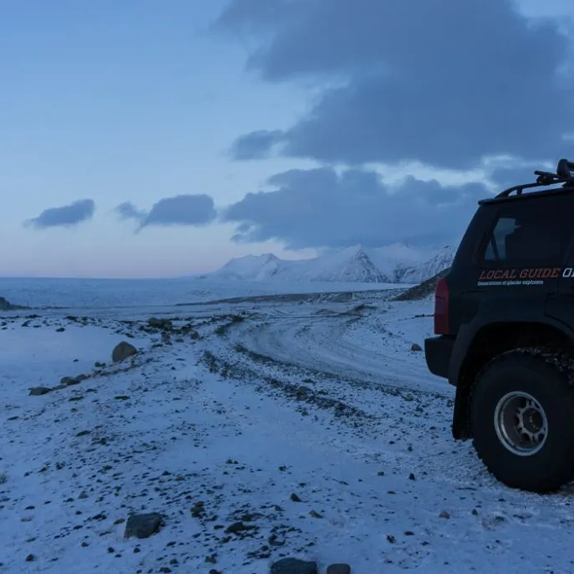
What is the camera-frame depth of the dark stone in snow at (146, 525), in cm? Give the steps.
Edges: (125, 526), (163, 524)
Physical size parallel to the image plane ≈ 26.6 cm
Apparent size = √((163 - 125)² + (526 - 524)²) = 38 px
Focal length ≈ 560 px
Depth = focal length · physical size / apparent size = 560 · 26.6 / 38 = 392.0 cm
